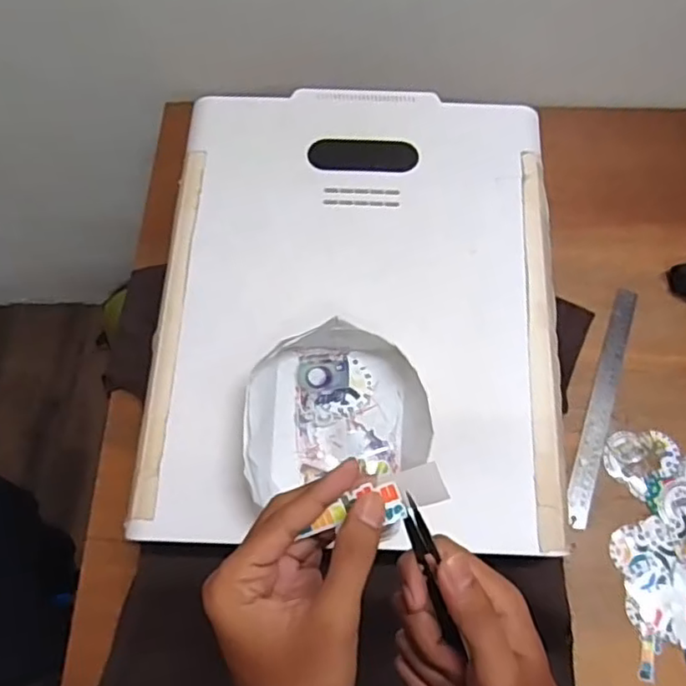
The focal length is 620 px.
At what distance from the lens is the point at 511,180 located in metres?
0.680

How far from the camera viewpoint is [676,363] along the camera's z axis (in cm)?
77.1

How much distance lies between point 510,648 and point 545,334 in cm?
36.3

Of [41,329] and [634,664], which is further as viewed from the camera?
[41,329]

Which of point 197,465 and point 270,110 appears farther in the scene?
point 270,110

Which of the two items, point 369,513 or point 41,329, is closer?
point 369,513

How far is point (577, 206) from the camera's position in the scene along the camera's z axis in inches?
34.30

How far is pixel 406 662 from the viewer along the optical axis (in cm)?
34.6

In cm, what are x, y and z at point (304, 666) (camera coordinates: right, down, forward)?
(-1.8, 15.0, 28.1)

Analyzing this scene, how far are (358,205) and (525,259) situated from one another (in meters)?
0.187

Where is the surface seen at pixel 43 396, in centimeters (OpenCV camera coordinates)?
(-79.7, 14.3, 165.6)

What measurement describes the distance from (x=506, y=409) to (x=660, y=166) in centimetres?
52.3

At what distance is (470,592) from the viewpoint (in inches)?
12.15

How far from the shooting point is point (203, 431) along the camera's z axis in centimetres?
60.1

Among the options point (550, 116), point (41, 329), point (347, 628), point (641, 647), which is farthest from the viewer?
point (41, 329)

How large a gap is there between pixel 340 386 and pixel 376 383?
35mm

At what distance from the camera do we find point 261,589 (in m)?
0.306

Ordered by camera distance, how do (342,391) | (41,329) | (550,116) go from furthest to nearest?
(41,329)
(550,116)
(342,391)

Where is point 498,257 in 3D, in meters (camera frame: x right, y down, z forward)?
(0.162, -0.088, 0.640)

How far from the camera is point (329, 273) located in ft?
2.179

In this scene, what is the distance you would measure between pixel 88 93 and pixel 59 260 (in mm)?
440

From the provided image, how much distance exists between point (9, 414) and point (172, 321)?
4.125 ft

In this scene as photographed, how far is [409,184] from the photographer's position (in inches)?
26.79
